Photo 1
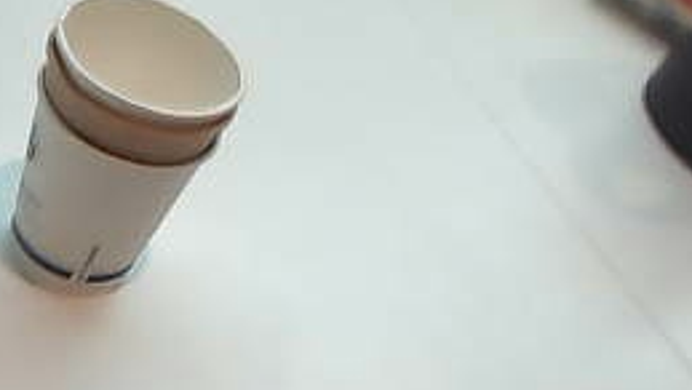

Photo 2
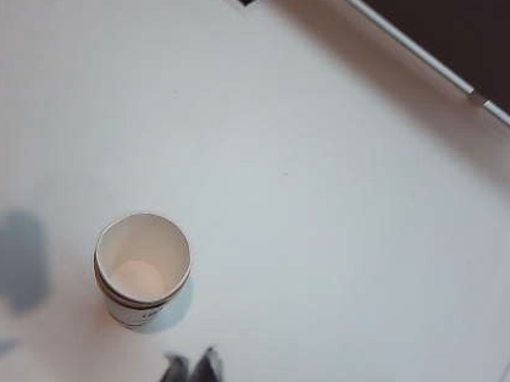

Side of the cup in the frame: left.
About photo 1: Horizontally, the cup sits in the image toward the left.
